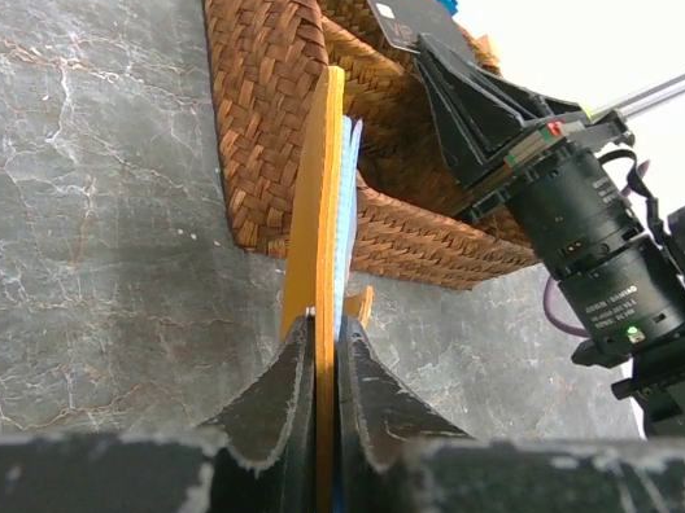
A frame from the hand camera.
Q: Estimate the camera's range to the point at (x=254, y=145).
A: About 0.281 m from the camera.
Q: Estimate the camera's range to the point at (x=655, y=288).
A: About 0.293 m from the camera.
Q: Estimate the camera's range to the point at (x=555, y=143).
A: About 0.279 m from the camera.
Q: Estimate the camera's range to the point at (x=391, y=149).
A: About 0.414 m from the camera.
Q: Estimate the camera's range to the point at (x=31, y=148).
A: About 0.219 m from the camera.
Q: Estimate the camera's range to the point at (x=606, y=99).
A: About 0.894 m from the camera.
